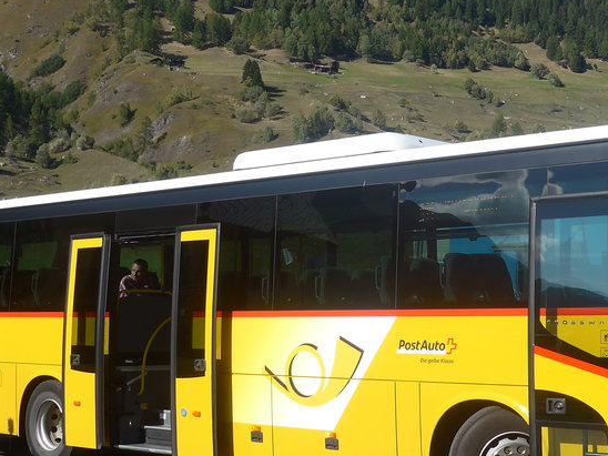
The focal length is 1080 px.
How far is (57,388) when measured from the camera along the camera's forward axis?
43.0 feet

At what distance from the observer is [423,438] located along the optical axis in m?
9.07

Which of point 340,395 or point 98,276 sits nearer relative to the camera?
point 340,395

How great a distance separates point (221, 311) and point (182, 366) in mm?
770

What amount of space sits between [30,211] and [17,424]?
103 inches

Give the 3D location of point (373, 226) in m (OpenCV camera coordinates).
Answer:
(0.62, -0.01, 9.59)

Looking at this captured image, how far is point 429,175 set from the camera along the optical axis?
30.4ft

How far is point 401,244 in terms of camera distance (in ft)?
30.6

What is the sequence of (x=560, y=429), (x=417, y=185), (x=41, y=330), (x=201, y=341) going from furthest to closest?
(x=41, y=330) → (x=201, y=341) → (x=417, y=185) → (x=560, y=429)

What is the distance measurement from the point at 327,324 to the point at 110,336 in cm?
331

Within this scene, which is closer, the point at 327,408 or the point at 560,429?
the point at 560,429

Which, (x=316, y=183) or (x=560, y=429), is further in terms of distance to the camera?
(x=316, y=183)

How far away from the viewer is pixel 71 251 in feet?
42.3

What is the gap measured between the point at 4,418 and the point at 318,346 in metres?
5.62

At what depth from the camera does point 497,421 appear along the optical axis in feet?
28.2

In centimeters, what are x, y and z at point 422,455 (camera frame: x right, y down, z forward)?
(99, 190, 908)

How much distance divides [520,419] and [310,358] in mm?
2309

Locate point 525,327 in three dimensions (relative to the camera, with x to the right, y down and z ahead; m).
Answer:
(1.72, 0.78, 8.33)

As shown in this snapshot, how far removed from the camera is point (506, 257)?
28.1 feet

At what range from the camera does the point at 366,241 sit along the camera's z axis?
9.61 meters

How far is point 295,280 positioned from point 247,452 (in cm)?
178

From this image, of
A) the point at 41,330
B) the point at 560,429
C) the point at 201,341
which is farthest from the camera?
the point at 41,330

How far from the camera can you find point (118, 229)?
12.4m
